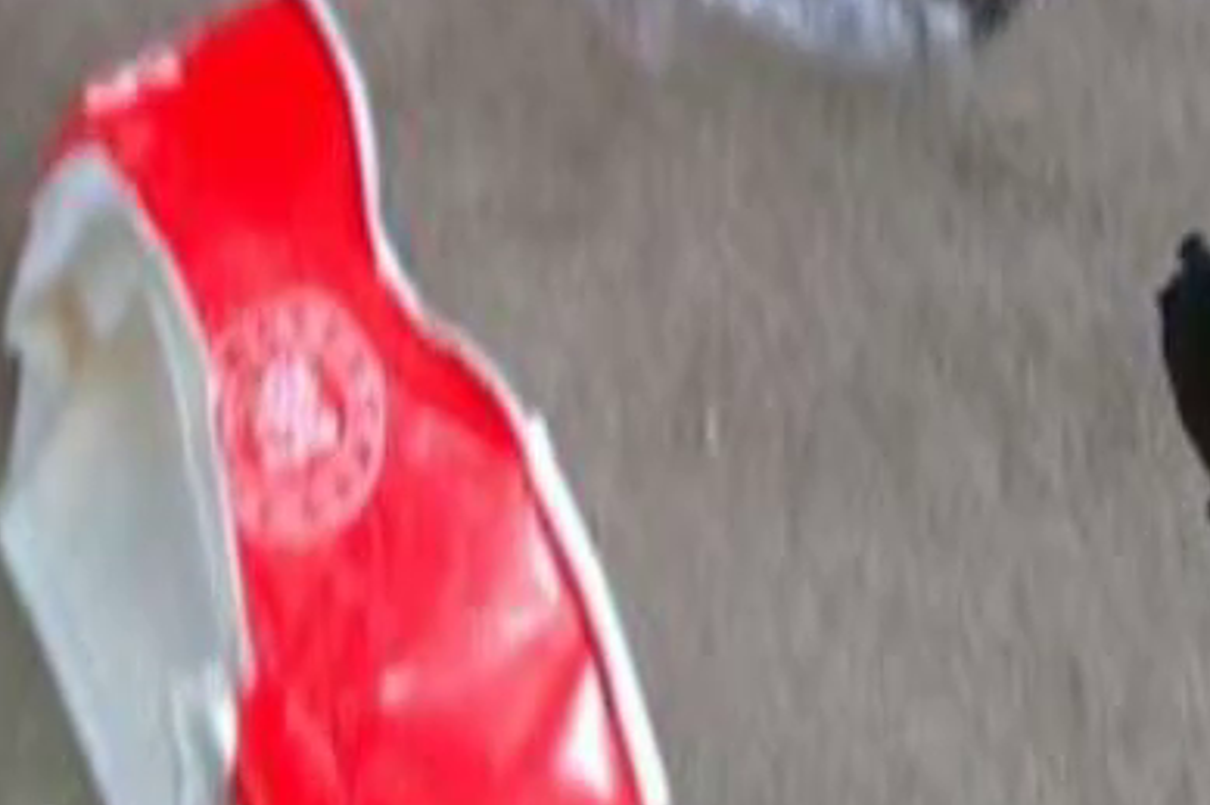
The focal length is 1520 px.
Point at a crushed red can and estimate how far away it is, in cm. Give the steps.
Position in the image: (297, 545)
Edge pixels: (16, 585), (509, 388)
Span in pixels = sqrt((509 - 16)^2 + (585 - 388)^2) = 531 px
True span: about 10.5 cm
Depth = focal length * true span / span in pixels = 1520 * 10.5 / 531 = 30.1 cm
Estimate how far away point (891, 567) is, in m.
0.353
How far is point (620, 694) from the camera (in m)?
0.299
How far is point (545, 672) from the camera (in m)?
0.296
